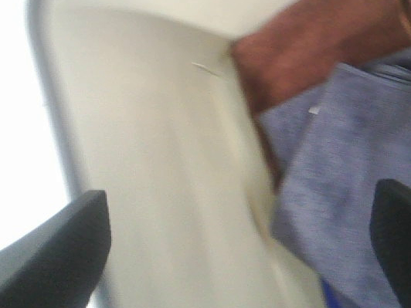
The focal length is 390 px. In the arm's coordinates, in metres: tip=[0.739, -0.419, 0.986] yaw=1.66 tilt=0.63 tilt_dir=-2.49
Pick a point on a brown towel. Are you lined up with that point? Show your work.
Brown towel: at (327, 33)
Where the gripper would land if it went straight down: (318, 190)
Gap right in the image ≈ 0.010 m
Gap up in the image ≈ 0.131 m
Image right, in the arm's axes = (cos(yaw), sin(yaw)) = (cos(1.66), sin(1.66)) = (-0.089, 0.996)
Image up, in the arm's axes = (-sin(yaw), cos(yaw)) = (-0.996, -0.089)
Move = gap right × image right + gap up × image up = 0.010 × (-0.089, 0.996) + 0.131 × (-0.996, -0.089) = (-0.131, -0.002) m
Target = tip + move = (0.739, -0.419) + (-0.131, -0.002) = (0.608, -0.421) m
Length of the move = √((-0.131)² + (-0.002)²) = 0.131 m
Lined up (within 0.02 m)? 0.131 ≥ 0.02, so no
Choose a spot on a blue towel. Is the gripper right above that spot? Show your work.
Blue towel: at (373, 142)
Where the gripper would land if it went straight down: (318, 190)
Gap right in the image ≈ 0.042 m
Gap up in the image ≈ 0.035 m
Image right, in the arm's axes = (cos(yaw), sin(yaw)) = (cos(1.66), sin(1.66)) = (-0.089, 0.996)
Image up, in the arm's axes = (-sin(yaw), cos(yaw)) = (-0.996, -0.089)
Move = gap right × image right + gap up × image up = 0.042 × (-0.089, 0.996) + 0.035 × (-0.996, -0.089) = (-0.039, 0.039) m
Target = tip + move = (0.739, -0.419) + (-0.039, 0.039) = (0.700, -0.380) m
Length of the move = √((-0.039)² + 0.039²) = 0.055 m
Lined up (within 0.02 m)? 0.055 ≥ 0.02, so no
